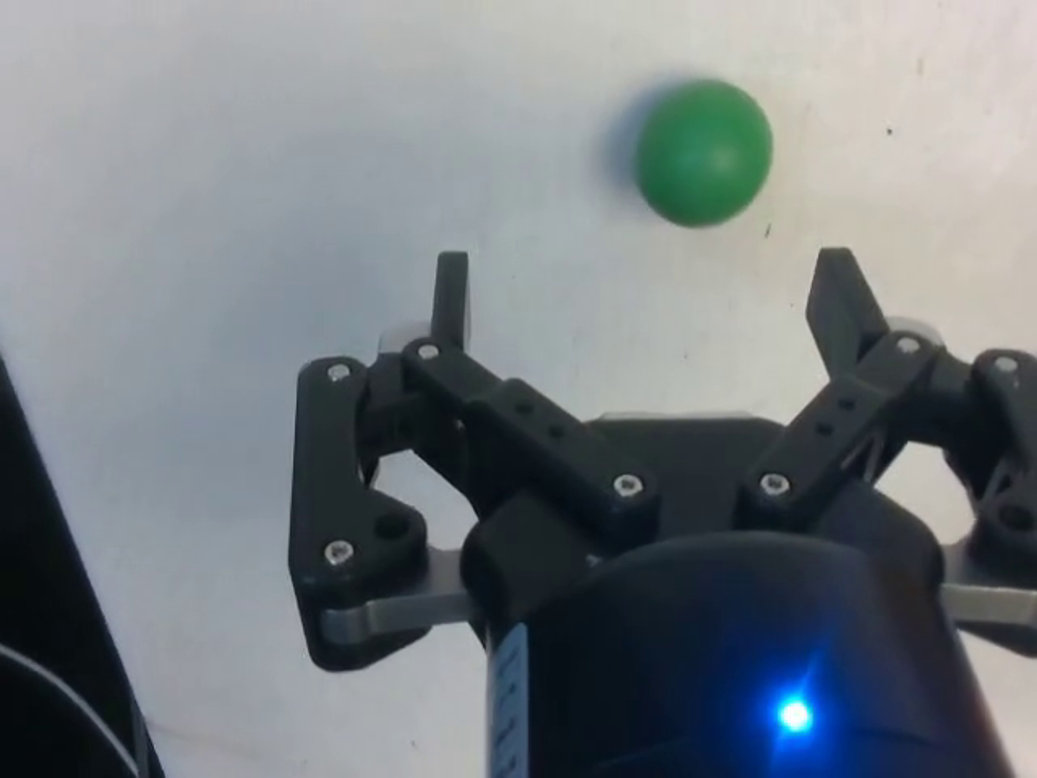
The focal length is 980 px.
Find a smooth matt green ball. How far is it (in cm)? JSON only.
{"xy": [704, 146], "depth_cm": 29.3}
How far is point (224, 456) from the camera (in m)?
0.43
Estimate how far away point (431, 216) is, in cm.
35.4
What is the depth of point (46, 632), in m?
0.53
